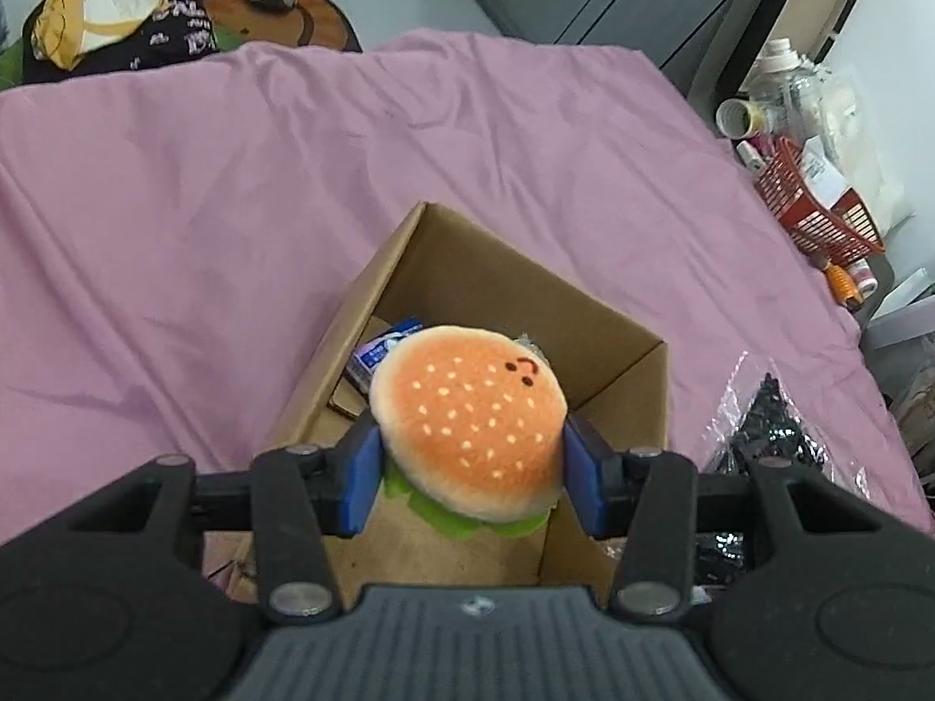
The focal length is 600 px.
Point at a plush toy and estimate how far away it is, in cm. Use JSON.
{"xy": [467, 408], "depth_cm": 12.7}
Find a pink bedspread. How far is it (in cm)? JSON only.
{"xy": [89, 278], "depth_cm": 26.6}
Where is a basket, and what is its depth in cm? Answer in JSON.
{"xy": [844, 231], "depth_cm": 66.3}
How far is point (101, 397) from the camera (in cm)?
24.6
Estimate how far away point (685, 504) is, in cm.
8.0
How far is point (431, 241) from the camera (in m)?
0.307
